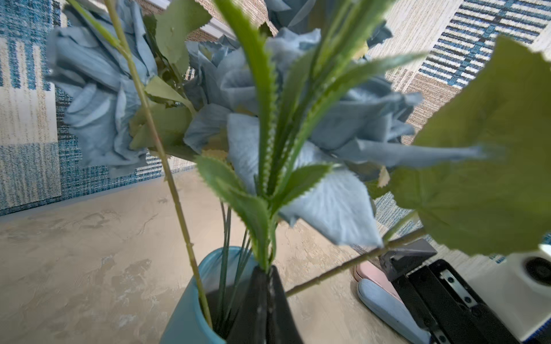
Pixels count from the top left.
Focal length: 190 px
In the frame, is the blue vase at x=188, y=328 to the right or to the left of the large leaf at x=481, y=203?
Left
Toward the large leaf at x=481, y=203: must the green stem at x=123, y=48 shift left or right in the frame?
Right
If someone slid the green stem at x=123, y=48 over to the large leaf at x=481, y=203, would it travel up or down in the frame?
Down
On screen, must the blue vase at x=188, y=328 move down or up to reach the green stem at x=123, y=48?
Up
